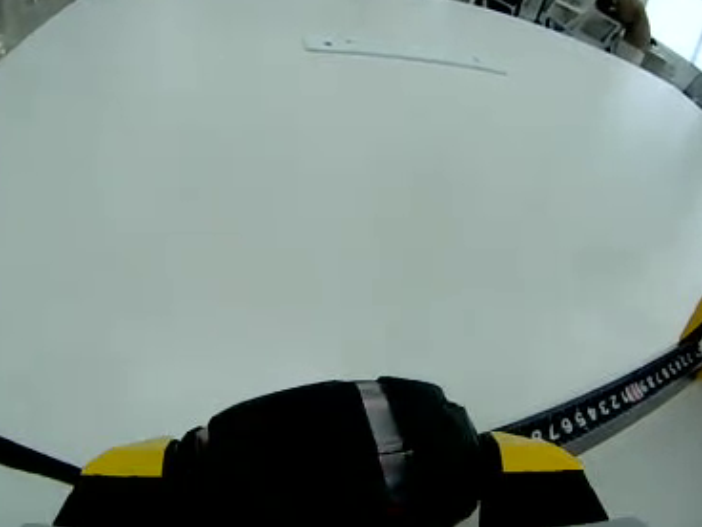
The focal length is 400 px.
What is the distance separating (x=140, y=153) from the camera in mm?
260

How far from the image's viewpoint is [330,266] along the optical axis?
22.2cm

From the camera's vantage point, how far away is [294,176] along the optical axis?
0.884 feet

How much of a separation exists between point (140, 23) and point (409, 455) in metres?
0.64

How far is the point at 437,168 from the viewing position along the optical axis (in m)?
0.31

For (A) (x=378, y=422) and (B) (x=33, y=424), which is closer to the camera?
(A) (x=378, y=422)

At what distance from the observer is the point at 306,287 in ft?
0.69

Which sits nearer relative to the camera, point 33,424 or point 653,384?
point 33,424

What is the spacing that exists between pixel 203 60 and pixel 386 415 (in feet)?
1.40

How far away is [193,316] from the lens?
0.18 metres

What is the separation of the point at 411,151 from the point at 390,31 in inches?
14.61

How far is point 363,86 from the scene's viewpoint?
390 mm

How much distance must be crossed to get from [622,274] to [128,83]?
0.48 m

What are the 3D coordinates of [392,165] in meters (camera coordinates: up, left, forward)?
(0.074, -0.031, 0.298)

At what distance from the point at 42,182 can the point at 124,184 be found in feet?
0.23

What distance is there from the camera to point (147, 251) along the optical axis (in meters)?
0.20

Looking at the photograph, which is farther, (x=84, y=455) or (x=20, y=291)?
(x=20, y=291)

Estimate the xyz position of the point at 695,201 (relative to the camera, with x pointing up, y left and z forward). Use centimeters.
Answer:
(8.0, -48.4, 41.0)

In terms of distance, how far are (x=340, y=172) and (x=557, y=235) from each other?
0.562ft

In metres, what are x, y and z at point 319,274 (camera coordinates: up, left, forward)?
(-0.006, 0.017, 0.216)

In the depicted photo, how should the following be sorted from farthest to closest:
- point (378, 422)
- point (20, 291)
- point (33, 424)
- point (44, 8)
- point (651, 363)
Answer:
point (44, 8) > point (651, 363) > point (20, 291) > point (33, 424) > point (378, 422)

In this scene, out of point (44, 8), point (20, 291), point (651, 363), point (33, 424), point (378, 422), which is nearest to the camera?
point (378, 422)

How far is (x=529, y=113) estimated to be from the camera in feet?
1.44
